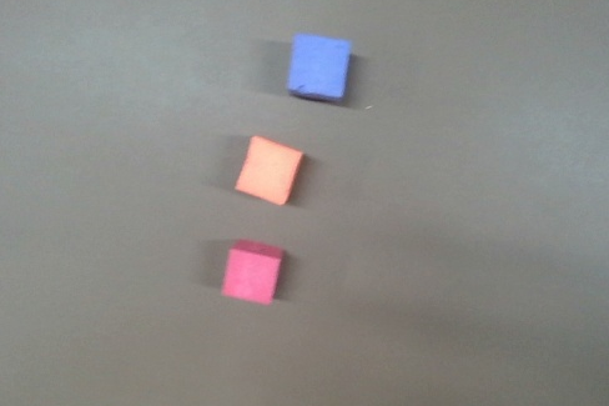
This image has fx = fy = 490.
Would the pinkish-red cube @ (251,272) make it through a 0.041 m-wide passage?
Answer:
No
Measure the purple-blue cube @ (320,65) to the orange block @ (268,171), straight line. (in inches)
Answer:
~5 in
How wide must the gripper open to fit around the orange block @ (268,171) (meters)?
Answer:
~0.06 m
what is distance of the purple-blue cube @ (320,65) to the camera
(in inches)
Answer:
~21 in
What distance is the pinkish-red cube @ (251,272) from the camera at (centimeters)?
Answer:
~58 cm
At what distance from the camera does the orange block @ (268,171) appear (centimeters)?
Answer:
~55 cm
